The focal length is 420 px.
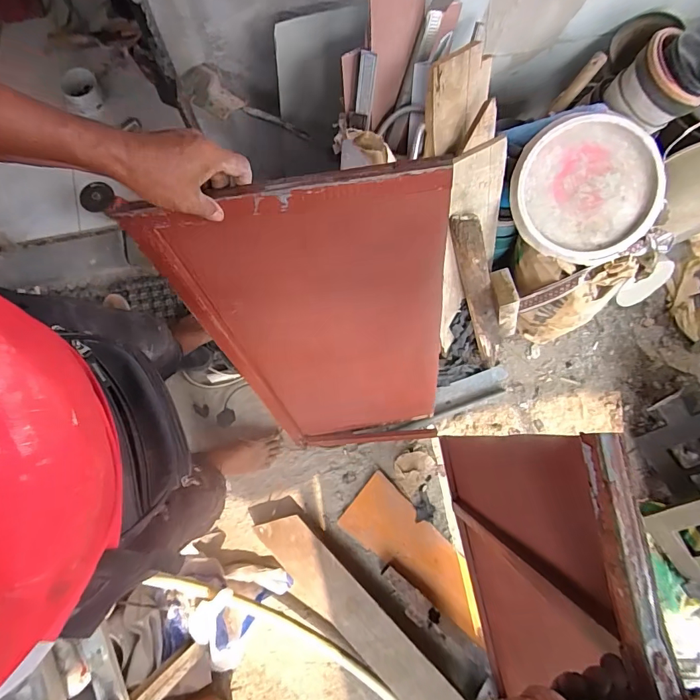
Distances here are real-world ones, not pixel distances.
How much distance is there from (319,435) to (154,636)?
65.3cm

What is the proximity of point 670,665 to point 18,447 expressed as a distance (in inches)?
18.59

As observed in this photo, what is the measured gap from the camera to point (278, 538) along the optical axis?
1.160m

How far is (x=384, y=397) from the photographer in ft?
3.535

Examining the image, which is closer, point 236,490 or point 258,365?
point 258,365

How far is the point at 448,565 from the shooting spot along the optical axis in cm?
120.9

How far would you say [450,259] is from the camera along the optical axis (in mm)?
1035

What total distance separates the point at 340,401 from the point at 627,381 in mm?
988

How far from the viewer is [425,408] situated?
1.210 m

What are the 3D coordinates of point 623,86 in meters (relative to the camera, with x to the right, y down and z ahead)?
(0.627, -0.604, 0.959)

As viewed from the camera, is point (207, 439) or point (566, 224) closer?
point (566, 224)

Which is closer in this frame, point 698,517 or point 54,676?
point 54,676

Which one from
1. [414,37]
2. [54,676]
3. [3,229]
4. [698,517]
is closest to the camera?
[414,37]

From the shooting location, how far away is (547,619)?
0.981 metres

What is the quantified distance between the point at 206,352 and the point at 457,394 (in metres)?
0.794

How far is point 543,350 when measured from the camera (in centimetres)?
137.4

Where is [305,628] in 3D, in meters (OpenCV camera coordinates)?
(-0.122, 0.758, 1.137)

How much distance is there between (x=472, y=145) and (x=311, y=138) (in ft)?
1.175

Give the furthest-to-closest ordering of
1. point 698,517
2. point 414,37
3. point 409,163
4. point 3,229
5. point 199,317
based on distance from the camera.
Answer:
point 3,229 > point 698,517 > point 414,37 > point 199,317 > point 409,163

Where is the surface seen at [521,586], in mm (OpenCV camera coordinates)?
(428, 592, 1045)

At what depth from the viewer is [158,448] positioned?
47.0cm

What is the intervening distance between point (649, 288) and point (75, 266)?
1853mm

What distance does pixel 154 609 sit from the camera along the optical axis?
42.38 inches
